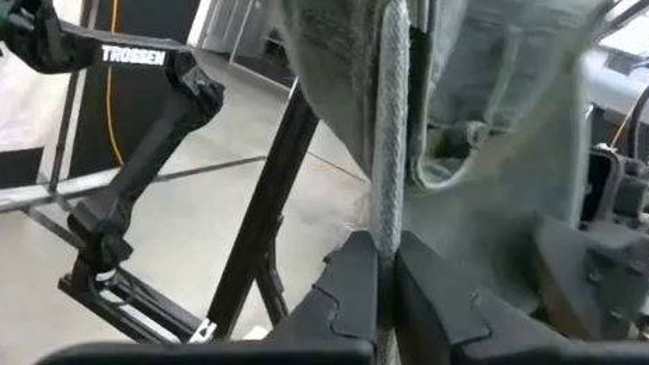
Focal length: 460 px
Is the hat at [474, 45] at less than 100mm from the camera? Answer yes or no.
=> no
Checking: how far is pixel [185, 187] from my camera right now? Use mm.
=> 3041mm
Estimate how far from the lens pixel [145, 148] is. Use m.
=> 0.702m
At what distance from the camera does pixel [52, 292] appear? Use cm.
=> 182.4cm
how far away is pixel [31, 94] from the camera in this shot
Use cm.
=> 207.4cm
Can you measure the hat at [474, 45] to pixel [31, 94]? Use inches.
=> 94.7in
